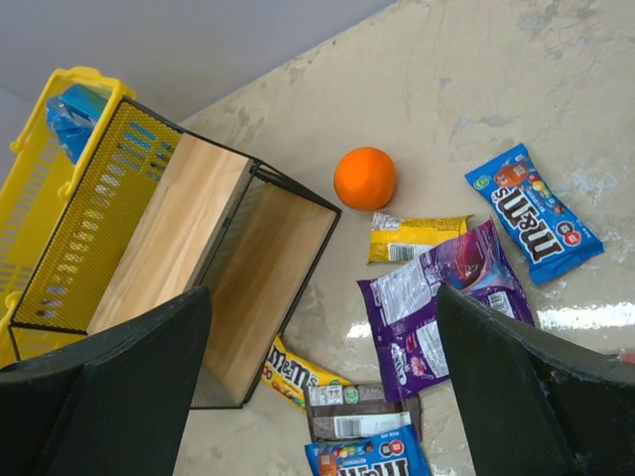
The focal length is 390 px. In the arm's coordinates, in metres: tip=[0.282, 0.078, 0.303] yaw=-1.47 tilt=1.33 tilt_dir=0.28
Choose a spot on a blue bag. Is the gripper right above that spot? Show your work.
Blue bag: pixel (362, 459)
Going straight down, the gripper lands at: (503, 359)
Gap right in the picture ≈ -0.143 m
Gap up in the picture ≈ -0.089 m
Picture right, in the arm's axes = (cos(yaw), sin(yaw)) = (cos(-1.47), sin(-1.47)) = (0.101, -0.995)
Picture up, in the arm's axes = (-sin(yaw), cos(yaw)) = (0.995, 0.101)
Move = gap right · picture right + gap up · picture up = -0.143 · (0.101, -0.995) + (-0.089) · (0.995, 0.101) = (-0.103, 0.133) m
Goal = tip + move = (0.282, 0.078) + (-0.103, 0.133) = (0.179, 0.211) m
Length of the move = √((-0.103)² + 0.133²) = 0.168 m
Lined up (within 0.02 m)? 0.168 ≥ 0.02, so no
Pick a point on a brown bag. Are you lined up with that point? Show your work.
Brown bag: pixel (352, 411)
Going straight down, the gripper lands at: (503, 359)
Gap right in the picture ≈ -0.157 m
Gap up in the picture ≈ -0.044 m
Picture right, in the arm's axes = (cos(yaw), sin(yaw)) = (cos(-1.47), sin(-1.47)) = (0.101, -0.995)
Picture up, in the arm's axes = (-sin(yaw), cos(yaw)) = (0.995, 0.101)
Move = gap right · picture right + gap up · picture up = -0.157 · (0.101, -0.995) + (-0.044) · (0.995, 0.101) = (-0.060, 0.152) m
Goal = tip + move = (0.282, 0.078) + (-0.060, 0.152) = (0.222, 0.230) m
Length of the move = √((-0.060)² + 0.152²) = 0.163 m
Lined up (within 0.02 m)? 0.163 ≥ 0.02, so no
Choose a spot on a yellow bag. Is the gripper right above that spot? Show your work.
Yellow bag: pixel (412, 239)
Going straight down, the gripper lands at: (503, 359)
Gap right in the picture ≈ -0.066 m
Gap up in the picture ≈ 0.129 m
Picture right, in the arm's axes = (cos(yaw), sin(yaw)) = (cos(-1.47), sin(-1.47)) = (0.101, -0.995)
Picture up, in the arm's axes = (-sin(yaw), cos(yaw)) = (0.995, 0.101)
Move = gap right · picture right + gap up · picture up = -0.066 · (0.101, -0.995) + 0.129 · (0.995, 0.101) = (0.122, 0.079) m
Goal = tip + move = (0.282, 0.078) + (0.122, 0.079) = (0.404, 0.157) m
Length of the move = √(0.122² + 0.079²) = 0.145 m
Lined up (within 0.02 m)? 0.145 ≥ 0.02, so no
